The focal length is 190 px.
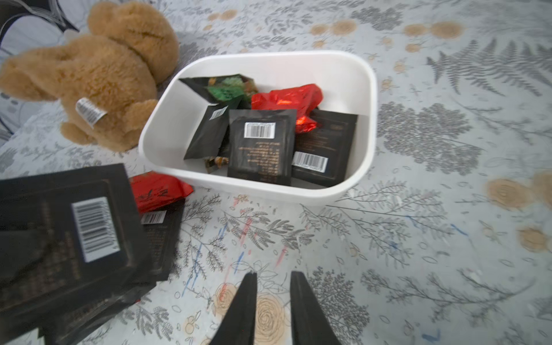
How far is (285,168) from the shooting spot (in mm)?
200

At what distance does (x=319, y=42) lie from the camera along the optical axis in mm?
327

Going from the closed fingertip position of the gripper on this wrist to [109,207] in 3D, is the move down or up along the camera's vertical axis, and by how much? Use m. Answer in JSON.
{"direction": "up", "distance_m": 0.029}

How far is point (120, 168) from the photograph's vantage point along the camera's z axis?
0.143m

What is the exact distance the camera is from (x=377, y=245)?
0.602 feet

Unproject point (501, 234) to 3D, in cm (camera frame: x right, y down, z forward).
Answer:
(19.9, 5.1, 16.8)

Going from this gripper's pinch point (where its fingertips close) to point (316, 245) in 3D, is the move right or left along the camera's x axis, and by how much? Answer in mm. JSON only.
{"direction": "right", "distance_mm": 43}

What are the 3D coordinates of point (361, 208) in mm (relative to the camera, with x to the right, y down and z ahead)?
(91, 35, 200)

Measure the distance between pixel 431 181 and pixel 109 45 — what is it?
426mm

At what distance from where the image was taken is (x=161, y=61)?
32.6cm

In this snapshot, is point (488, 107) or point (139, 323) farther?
point (488, 107)

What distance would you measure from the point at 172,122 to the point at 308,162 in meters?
0.184

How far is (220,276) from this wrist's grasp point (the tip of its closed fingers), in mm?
129

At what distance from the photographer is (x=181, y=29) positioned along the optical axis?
1.466 ft

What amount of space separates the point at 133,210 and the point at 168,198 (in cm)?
10.6

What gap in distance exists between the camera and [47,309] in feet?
0.328

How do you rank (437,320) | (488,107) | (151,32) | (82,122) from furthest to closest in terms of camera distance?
1. (151,32)
2. (82,122)
3. (488,107)
4. (437,320)

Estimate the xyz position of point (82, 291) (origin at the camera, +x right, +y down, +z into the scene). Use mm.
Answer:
(-107, 62, 108)

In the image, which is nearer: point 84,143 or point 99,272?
point 99,272

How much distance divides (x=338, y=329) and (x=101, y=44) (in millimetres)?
416

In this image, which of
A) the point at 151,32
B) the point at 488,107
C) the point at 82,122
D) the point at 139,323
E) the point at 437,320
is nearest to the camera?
the point at 437,320

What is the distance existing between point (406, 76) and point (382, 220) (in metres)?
0.193

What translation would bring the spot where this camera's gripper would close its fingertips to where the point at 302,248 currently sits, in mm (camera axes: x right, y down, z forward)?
(29, 21, 100)

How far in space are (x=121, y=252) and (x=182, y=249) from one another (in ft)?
0.340

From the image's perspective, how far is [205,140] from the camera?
242mm

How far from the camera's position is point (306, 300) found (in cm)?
7.3
